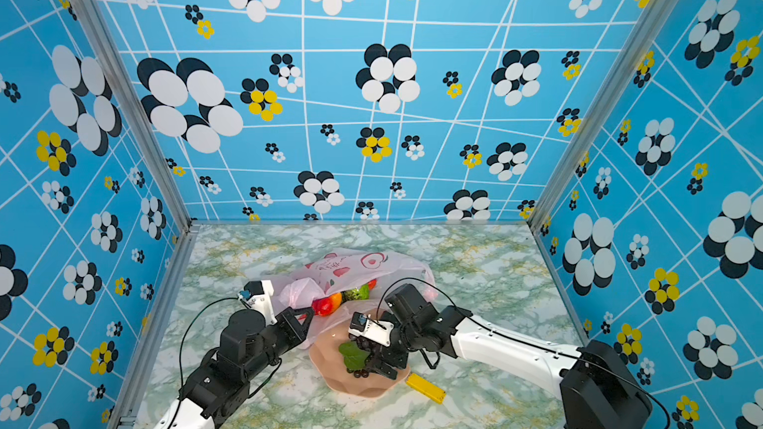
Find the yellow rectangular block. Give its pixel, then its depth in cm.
(431, 391), 86.8 cm
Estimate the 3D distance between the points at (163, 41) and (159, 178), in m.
0.387
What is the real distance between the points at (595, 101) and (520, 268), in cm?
47.8
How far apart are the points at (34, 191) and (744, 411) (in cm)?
130.1
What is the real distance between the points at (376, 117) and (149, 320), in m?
0.859
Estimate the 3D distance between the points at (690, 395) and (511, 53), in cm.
81.5
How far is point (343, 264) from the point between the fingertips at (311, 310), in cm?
20.9
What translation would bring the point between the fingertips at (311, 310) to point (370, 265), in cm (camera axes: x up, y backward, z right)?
8.7, -15.1, 13.5
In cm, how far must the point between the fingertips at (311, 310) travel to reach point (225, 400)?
26.5
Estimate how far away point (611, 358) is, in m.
0.462
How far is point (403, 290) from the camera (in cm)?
68.7
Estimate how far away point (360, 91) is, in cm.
93.2
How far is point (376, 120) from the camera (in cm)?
99.4
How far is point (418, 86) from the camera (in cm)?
92.5
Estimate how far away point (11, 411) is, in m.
0.621
